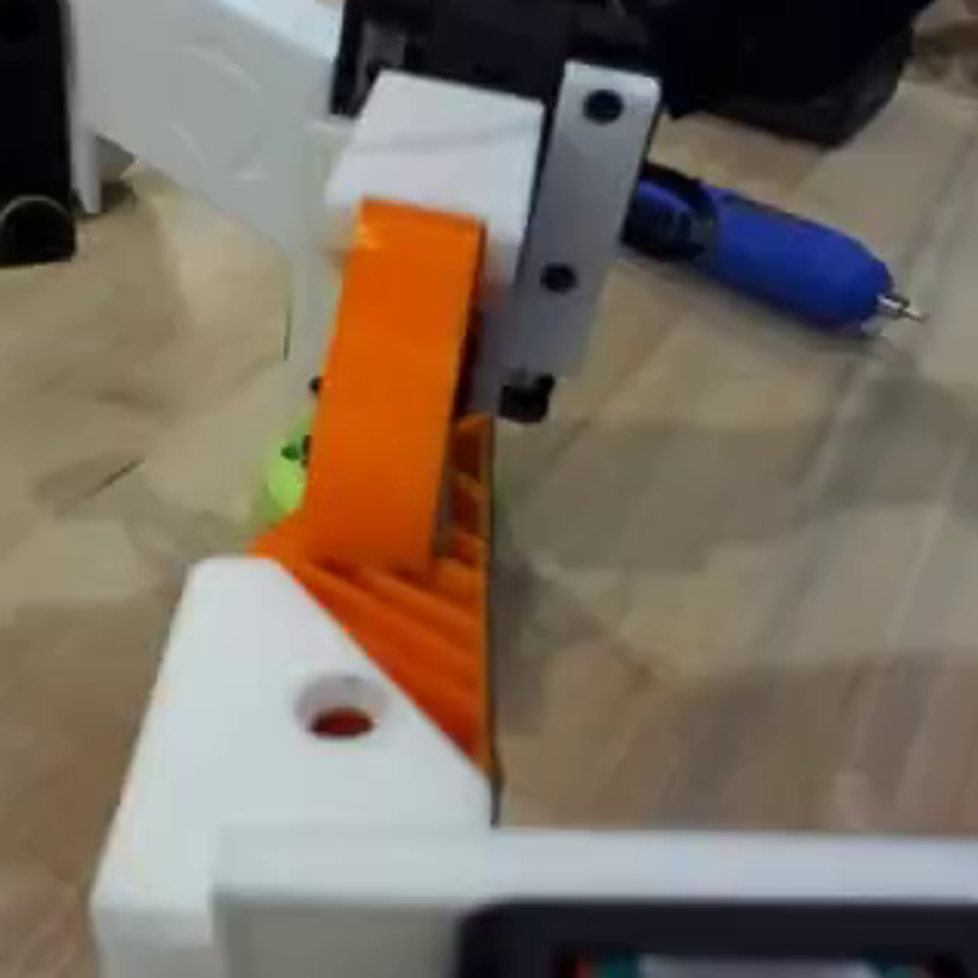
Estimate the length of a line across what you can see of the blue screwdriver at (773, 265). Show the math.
Actual size ≈ 4.5 cm
Edges: (759, 298), (794, 216)
Apparent size = √((794 − 759)² + (298 − 216)²) = 89 px
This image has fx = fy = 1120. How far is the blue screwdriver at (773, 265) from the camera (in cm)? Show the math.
Distance from the camera = focal length × actual size ÷ apparent size = 1120 × 4.5 ÷ 89 = 56.6 cm
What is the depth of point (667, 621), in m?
0.399
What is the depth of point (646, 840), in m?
0.105
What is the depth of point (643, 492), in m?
0.456
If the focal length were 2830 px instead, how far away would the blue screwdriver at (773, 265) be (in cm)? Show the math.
Distance from the camera = focal length × actual size ÷ apparent size = 2830 × 4.5 ÷ 89 = 143.1 cm
